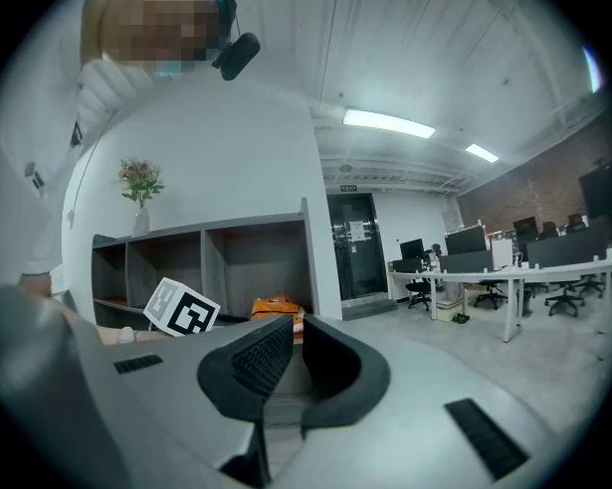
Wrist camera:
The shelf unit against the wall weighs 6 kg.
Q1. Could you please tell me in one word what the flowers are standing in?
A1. Vase

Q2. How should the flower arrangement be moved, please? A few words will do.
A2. Upright, gently, with a steady grip

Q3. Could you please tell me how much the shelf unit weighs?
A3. The shelf unit weighs 6 kg.

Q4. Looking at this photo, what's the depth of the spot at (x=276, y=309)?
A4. Around 13.3 inches.

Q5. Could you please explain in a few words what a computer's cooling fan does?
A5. Moves heat away from components

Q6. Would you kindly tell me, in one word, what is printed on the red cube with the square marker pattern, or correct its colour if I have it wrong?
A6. White

